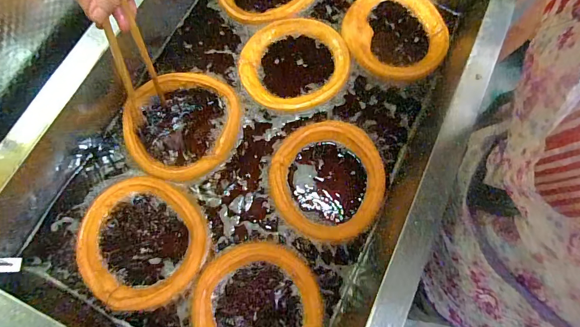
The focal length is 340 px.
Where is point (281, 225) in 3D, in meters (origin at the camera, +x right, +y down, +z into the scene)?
(-0.014, 0.099, 0.546)

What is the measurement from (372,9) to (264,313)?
57.2 cm

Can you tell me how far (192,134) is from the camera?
1.890ft

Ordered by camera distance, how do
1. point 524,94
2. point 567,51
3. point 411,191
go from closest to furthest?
point 567,51 < point 524,94 < point 411,191

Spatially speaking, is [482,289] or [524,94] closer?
[524,94]

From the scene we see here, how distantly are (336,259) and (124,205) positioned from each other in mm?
342

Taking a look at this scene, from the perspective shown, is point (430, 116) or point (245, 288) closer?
point (245, 288)

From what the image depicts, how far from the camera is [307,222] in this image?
21.61 inches

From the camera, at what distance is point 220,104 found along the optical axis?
59.4cm

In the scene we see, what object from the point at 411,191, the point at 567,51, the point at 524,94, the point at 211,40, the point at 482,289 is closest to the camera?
the point at 567,51

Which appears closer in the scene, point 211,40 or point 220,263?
point 220,263

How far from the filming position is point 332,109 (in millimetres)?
599

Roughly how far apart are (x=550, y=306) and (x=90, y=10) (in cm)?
55.9

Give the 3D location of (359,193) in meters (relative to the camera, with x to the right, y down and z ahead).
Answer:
(0.115, 0.049, 0.566)

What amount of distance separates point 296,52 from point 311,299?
0.422 meters

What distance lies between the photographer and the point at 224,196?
554 mm

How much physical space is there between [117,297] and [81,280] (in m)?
0.069

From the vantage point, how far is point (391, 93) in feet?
2.015

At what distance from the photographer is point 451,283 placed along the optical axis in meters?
0.577

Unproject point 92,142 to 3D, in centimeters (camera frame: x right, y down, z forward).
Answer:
(-33.2, -3.6, 57.0)

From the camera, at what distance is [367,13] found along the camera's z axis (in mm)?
650

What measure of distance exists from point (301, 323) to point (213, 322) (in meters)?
0.130

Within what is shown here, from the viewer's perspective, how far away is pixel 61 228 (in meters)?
0.533
